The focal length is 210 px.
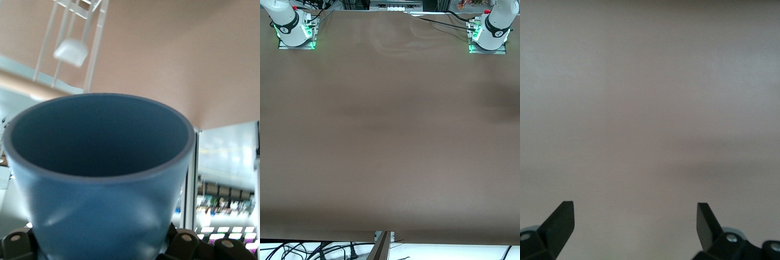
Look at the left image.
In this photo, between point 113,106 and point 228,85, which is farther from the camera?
point 228,85

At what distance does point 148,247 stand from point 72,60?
12.9 cm

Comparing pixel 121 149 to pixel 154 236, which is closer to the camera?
pixel 154 236

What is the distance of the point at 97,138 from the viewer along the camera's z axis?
0.13m

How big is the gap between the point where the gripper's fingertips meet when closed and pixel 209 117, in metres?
0.55

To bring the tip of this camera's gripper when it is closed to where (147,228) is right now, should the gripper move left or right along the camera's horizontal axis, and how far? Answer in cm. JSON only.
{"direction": "right", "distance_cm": 2.5}

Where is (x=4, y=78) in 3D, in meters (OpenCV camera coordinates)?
(-0.096, -0.039, 0.155)

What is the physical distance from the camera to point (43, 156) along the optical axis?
0.11 m

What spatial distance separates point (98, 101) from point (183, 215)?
2.335ft

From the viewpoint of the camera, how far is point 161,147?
11.8 centimetres

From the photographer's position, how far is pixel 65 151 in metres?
0.12

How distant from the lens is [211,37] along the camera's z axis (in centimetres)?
31.8

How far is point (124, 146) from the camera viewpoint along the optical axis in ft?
0.43

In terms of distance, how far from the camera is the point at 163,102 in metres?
0.56

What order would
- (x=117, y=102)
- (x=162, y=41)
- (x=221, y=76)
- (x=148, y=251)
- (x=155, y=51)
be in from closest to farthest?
1. (x=148, y=251)
2. (x=117, y=102)
3. (x=162, y=41)
4. (x=155, y=51)
5. (x=221, y=76)

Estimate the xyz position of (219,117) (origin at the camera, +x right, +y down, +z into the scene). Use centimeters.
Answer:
(26.4, -3.7, 63.1)

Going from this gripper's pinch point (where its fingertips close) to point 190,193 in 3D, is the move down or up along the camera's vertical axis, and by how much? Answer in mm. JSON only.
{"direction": "down", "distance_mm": 160}

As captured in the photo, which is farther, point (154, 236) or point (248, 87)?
point (248, 87)

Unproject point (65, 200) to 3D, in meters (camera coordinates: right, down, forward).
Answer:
(-0.022, 0.024, 0.070)

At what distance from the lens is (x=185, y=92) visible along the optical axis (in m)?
0.50

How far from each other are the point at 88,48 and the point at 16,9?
11.7 cm

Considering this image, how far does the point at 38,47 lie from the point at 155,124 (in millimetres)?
356

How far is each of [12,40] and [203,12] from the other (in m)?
0.32

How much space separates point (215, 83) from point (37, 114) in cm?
42.0

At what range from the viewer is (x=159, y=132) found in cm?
11.6

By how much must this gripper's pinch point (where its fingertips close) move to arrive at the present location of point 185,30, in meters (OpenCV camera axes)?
(0.097, -0.209, 0.146)

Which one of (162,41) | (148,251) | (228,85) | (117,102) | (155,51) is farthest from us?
(228,85)
